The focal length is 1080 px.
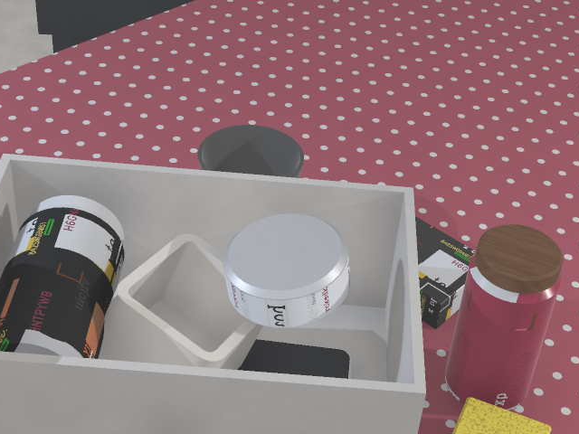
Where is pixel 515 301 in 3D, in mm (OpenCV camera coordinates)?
(149, 56, 711)

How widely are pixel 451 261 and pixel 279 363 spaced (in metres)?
0.173

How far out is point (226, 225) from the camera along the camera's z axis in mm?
816

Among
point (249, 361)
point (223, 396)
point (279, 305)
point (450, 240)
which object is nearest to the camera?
point (223, 396)

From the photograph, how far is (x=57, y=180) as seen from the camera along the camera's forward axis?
0.797 m

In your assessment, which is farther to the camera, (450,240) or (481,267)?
(450,240)

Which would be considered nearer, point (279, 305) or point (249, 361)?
point (279, 305)

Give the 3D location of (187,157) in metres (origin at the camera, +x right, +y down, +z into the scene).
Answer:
(-0.094, -0.055, 1.006)

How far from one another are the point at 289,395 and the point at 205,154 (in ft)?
0.964

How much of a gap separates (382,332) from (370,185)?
123 millimetres

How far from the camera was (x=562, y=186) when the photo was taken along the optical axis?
100.9cm

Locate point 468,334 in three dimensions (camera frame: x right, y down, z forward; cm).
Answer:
(12.4, 8.1, 75.0)

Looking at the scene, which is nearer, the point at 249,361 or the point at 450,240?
the point at 249,361

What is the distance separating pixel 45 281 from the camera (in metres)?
0.701

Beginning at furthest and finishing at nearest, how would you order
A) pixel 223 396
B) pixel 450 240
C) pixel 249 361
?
pixel 450 240 > pixel 249 361 > pixel 223 396

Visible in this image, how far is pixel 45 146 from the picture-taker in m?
1.004

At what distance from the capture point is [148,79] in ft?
3.627

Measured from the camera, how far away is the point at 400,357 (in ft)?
2.387

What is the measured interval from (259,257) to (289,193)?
0.083 metres

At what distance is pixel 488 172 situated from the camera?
1019 millimetres

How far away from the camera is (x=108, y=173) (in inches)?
31.12

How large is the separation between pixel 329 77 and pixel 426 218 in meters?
0.240

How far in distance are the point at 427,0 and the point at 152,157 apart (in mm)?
449
